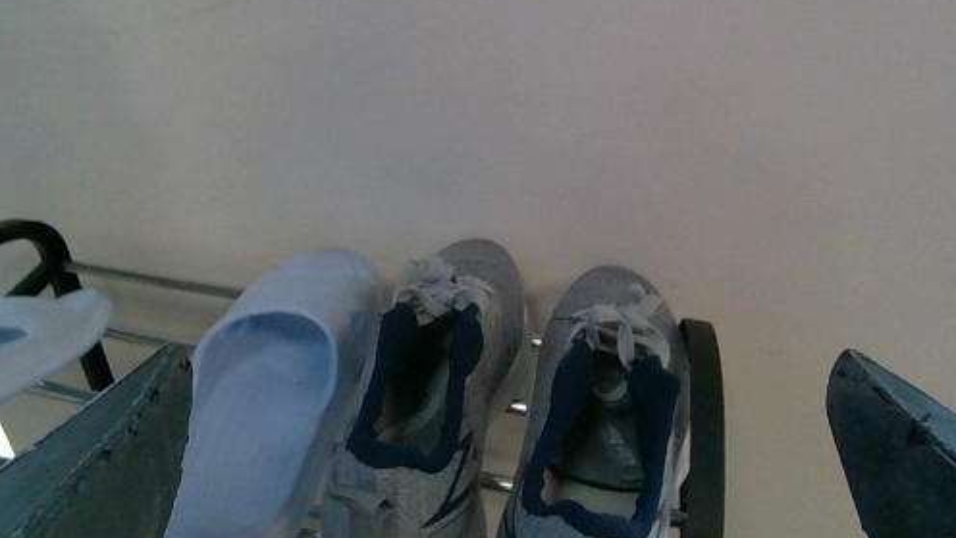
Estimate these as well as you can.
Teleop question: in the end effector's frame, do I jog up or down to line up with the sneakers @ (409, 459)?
down
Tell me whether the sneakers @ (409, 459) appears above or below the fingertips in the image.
below
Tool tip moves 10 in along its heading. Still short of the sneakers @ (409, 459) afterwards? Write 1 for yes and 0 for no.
0
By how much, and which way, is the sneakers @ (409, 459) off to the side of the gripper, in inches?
1.0 in left
